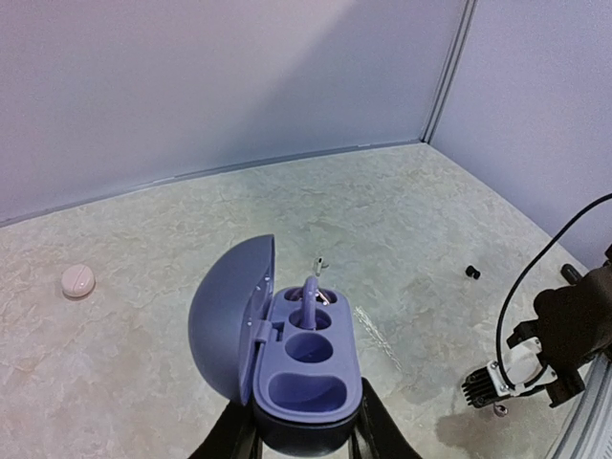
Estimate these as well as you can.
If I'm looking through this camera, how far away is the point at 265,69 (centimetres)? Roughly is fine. 57 centimetres.
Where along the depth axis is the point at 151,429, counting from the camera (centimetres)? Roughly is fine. The camera is 26 centimetres from the point at 151,429.
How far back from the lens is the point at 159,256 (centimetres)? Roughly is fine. That's 43 centimetres.
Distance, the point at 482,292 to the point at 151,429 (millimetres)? That's roughly 511 millimetres.
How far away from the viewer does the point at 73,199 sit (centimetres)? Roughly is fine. 50 centimetres from the camera.
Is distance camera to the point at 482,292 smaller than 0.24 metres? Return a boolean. false
